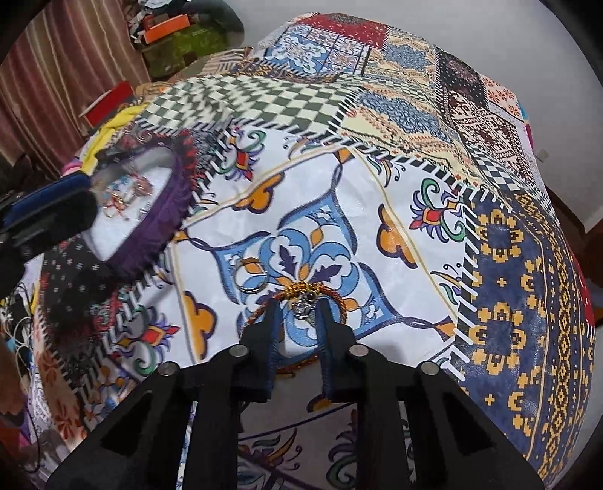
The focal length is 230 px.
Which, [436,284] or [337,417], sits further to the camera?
[436,284]

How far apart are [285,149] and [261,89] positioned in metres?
0.11

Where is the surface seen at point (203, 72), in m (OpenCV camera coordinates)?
(-0.379, -0.743, 0.714)

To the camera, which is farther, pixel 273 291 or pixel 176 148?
pixel 176 148

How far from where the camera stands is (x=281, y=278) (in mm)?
136

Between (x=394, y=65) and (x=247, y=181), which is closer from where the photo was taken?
(x=247, y=181)

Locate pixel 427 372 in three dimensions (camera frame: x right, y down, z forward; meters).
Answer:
(0.044, 0.040, 0.059)

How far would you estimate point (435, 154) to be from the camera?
14.9 cm

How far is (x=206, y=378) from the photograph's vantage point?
0.205 feet

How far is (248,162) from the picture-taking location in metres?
0.16

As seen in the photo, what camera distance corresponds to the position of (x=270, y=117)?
166 mm

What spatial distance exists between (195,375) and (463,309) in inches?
5.34

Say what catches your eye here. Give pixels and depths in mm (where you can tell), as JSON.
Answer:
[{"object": "twisted red-and-gold cord bracelet", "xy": [263, 308]}, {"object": "small silver charm", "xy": [303, 307], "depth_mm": 128}, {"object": "thin ring", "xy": [250, 279]}]

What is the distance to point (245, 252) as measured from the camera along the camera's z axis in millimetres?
143

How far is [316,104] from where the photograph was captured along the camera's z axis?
0.17 m

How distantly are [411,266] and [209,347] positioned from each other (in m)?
0.12

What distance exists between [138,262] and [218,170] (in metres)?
0.09

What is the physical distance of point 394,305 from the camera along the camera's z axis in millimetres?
118
